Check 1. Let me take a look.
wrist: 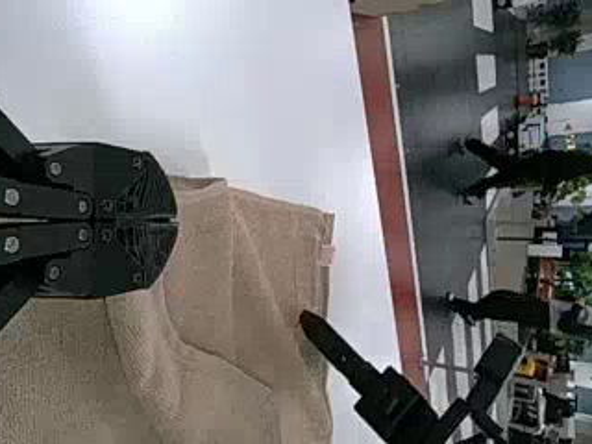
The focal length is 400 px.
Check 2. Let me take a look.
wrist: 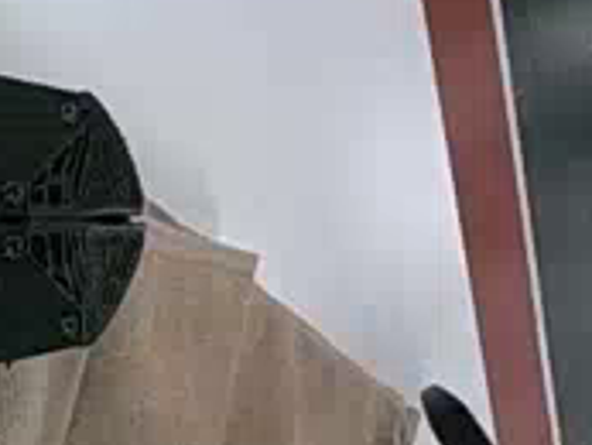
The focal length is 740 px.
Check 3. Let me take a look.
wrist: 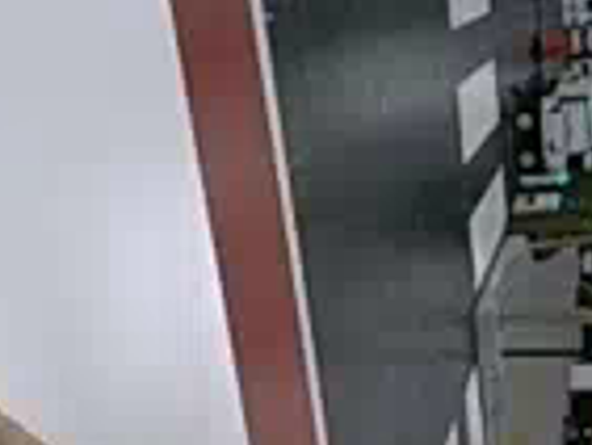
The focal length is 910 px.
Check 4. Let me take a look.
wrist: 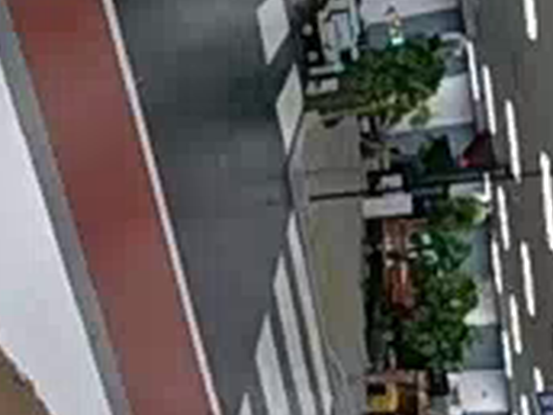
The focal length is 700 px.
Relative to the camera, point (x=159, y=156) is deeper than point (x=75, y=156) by 88.1 cm.
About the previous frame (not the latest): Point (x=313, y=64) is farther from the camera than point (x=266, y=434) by 74.2 cm.
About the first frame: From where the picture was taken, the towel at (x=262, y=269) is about 40.8 cm away.
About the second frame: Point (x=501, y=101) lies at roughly 300.6 cm from the camera.
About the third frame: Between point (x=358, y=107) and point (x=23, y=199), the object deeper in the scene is point (x=358, y=107).
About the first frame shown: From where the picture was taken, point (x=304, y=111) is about 50.0 cm away.
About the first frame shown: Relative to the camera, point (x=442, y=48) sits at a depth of 418.1 cm.
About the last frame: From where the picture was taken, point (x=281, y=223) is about 623.8 cm away.
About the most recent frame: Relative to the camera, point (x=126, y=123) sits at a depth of 305.2 cm.
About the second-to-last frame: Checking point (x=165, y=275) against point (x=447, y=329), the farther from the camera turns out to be point (x=447, y=329).
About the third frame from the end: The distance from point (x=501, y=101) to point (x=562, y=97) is 89.2 cm.
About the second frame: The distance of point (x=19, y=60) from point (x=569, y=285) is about 378.1 cm.
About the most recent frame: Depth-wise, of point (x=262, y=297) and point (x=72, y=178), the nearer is point (x=72, y=178).
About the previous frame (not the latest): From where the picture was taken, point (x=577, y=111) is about 928.7 cm away.
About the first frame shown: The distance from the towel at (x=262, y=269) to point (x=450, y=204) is 433.3 cm.
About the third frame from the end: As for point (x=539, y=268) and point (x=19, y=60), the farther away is point (x=539, y=268).
